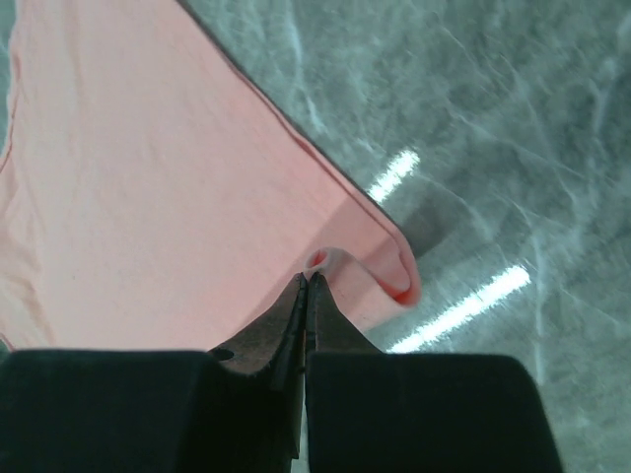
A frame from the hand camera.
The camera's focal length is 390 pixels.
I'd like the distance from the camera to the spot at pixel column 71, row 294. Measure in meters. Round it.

Close to 0.44 m.

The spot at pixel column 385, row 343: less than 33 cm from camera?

yes

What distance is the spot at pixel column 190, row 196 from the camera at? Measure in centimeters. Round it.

Roughly 29 cm.

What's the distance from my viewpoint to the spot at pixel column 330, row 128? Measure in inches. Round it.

The depth is 8 in.

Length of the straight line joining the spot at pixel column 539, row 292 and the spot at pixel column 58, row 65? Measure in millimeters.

Close to 384 mm.

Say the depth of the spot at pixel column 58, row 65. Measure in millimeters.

I'd estimate 315 mm.

